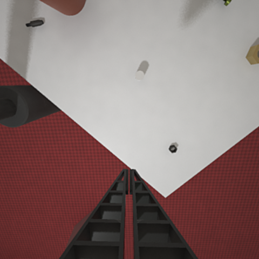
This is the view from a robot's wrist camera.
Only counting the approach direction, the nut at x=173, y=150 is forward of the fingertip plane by 19cm.
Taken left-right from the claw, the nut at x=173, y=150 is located 10cm right.
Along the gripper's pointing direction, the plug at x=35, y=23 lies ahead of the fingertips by 20cm.
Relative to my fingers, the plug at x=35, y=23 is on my left.
